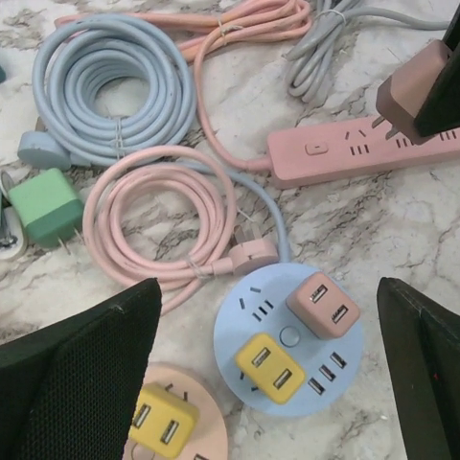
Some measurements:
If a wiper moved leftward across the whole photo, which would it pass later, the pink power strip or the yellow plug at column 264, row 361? the yellow plug
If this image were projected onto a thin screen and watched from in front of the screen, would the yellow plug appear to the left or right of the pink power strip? left
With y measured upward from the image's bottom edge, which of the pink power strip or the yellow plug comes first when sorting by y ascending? the yellow plug
